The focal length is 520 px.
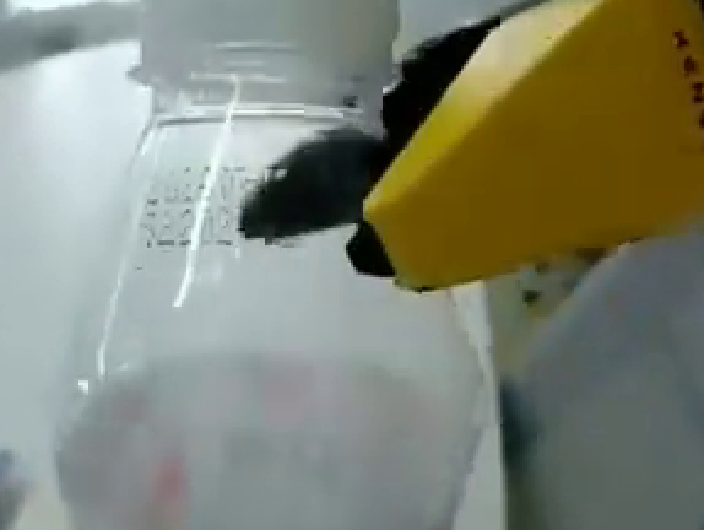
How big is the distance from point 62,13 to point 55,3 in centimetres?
8.4

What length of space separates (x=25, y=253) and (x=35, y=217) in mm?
69

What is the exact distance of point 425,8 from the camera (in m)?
2.14

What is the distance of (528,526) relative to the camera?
8.02 inches

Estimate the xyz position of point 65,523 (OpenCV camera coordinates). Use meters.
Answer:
(-0.107, 0.096, 0.157)

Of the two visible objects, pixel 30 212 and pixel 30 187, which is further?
pixel 30 187

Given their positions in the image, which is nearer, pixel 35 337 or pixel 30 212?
pixel 35 337

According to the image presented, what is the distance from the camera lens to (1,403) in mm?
202

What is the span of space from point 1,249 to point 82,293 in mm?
106

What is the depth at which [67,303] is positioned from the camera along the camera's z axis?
0.28m

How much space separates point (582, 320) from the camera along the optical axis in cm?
25.5

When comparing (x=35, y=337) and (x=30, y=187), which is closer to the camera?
(x=35, y=337)

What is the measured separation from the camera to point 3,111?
0.72 meters

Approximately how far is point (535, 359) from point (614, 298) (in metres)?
0.06

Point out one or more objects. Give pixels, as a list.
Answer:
- clear water bottle (263, 410)

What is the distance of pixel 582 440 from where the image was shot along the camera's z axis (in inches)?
8.49

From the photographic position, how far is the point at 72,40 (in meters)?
2.27

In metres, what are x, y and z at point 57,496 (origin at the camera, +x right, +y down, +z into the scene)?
(-0.115, 0.089, 0.166)
